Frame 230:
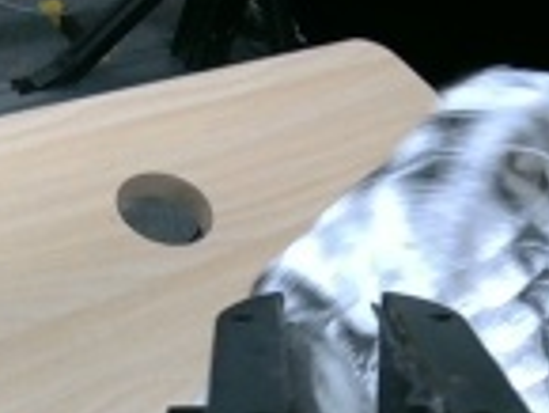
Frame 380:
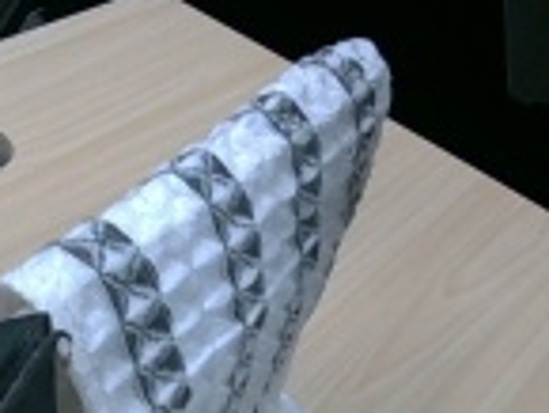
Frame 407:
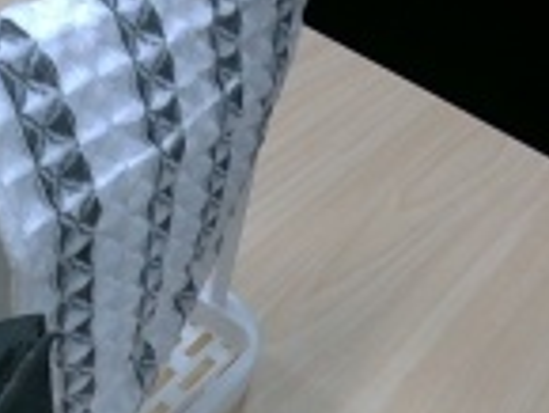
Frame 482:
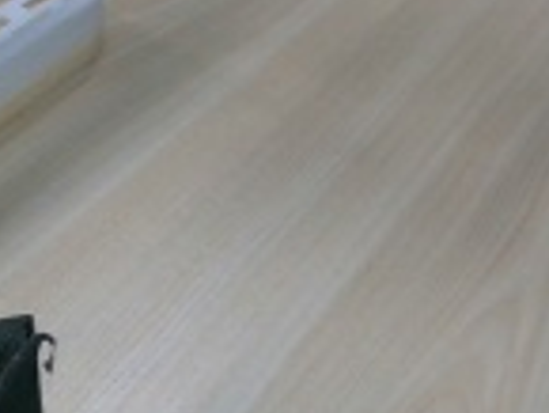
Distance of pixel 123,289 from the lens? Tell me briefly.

Somewhere near 24.3 cm.

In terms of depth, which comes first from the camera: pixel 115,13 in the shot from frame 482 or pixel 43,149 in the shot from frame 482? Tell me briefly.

Pixel 43,149 in the shot from frame 482, it seems.

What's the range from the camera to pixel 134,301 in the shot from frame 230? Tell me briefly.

It's about 36.5 cm away.

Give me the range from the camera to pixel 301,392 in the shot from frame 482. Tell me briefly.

Somewhere near 22.8 cm.

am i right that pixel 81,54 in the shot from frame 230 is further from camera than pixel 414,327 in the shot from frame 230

Yes.

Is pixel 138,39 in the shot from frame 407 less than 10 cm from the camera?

No.

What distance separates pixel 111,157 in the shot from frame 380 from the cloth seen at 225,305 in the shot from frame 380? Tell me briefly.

Just about 33.7 cm.

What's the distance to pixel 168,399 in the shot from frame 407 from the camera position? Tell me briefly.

The camera is 32.5 cm from pixel 168,399 in the shot from frame 407.

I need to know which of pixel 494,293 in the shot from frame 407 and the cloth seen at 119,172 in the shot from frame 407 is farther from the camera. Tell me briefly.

Pixel 494,293 in the shot from frame 407.

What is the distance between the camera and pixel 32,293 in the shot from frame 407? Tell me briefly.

16.3 cm from the camera.

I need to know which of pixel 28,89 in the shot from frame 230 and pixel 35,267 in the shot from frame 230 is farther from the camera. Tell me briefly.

Farther: pixel 28,89 in the shot from frame 230

